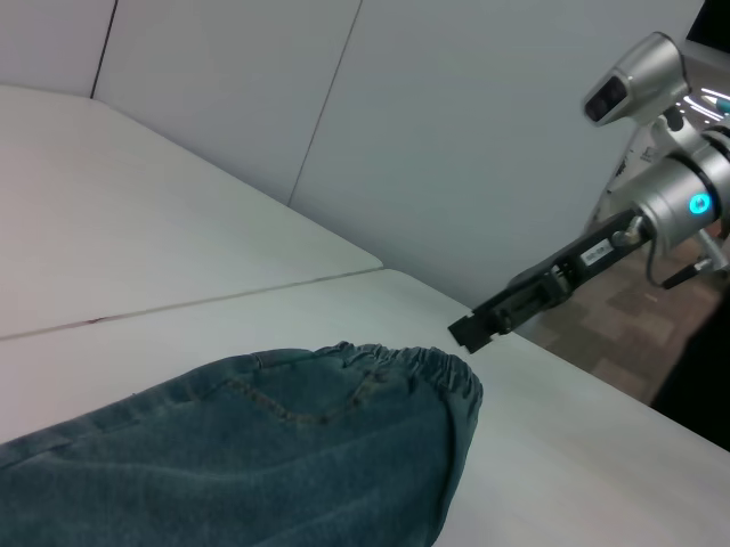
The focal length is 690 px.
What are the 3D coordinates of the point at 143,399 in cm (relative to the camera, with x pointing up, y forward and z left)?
(-6.9, 39.4, 12.0)

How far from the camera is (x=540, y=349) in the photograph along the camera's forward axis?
31.10 inches

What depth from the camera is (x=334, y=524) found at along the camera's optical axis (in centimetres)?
36.2

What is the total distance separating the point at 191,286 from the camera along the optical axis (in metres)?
0.588

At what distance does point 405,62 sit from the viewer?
0.862 metres

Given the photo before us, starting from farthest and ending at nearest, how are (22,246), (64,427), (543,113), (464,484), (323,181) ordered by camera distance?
(323,181) > (543,113) > (22,246) > (464,484) > (64,427)

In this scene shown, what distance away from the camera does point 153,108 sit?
1037 millimetres

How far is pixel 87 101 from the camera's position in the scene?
1.065 m

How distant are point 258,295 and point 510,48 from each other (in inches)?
16.82

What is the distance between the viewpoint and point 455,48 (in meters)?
0.833

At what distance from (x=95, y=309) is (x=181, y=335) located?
0.062m

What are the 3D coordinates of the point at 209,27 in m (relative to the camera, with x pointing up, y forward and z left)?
(0.348, 0.975, 0.206)

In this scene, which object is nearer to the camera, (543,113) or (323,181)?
(543,113)

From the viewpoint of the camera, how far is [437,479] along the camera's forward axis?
0.430 metres

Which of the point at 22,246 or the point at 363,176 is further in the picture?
the point at 363,176

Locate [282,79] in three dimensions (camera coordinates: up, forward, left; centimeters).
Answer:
(26.8, 94.1, 10.1)

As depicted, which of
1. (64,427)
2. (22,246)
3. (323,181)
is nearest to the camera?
(64,427)

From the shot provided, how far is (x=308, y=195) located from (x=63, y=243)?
0.422 metres

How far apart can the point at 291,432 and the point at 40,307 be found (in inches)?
7.63

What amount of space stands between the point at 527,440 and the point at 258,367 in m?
0.237

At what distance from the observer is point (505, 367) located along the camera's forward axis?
2.285ft

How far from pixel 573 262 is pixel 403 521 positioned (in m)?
0.207

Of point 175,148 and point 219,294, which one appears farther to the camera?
point 175,148
